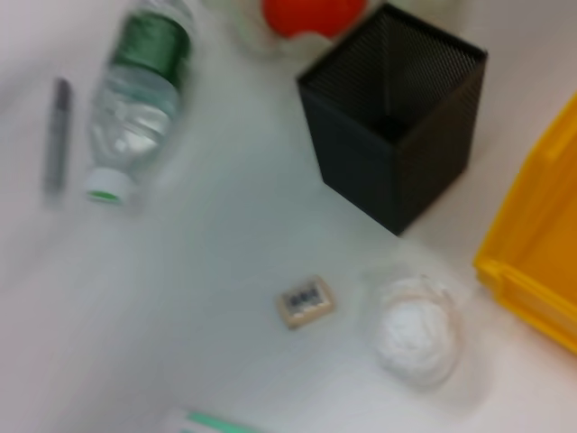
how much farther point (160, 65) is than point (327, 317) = 6 cm
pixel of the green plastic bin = not in the image
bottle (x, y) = (134, 100)
